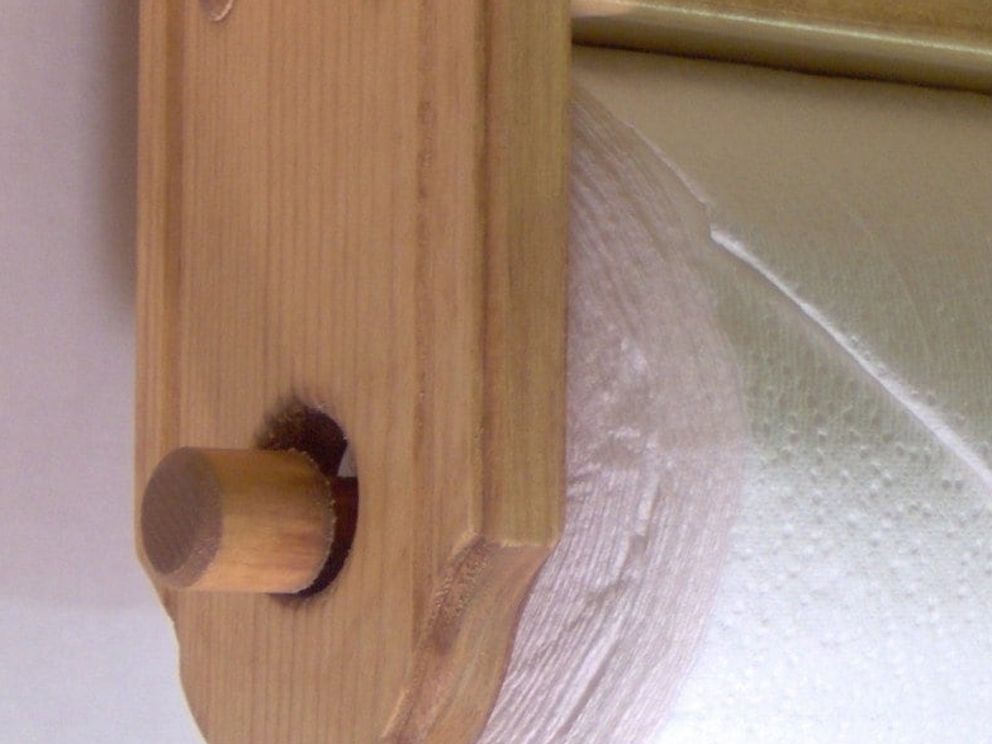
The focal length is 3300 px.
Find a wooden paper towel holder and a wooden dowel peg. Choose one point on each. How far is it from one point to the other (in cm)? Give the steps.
Wooden paper towel holder: at (457, 233), depth: about 56.4 cm
Wooden dowel peg: at (238, 520), depth: about 56.6 cm
Gap in the image plane: about 6.2 cm
Depth gap = 56.6 - 56.4 = 0.2 cm
Straight-line distance = sqrt(gap in the image plane^2 + depth gap^2) = sqrt(6.2^2 + 0.2^2) = 6.2 cm
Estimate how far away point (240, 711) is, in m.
0.607
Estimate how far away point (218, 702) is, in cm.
61.3
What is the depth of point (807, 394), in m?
0.577
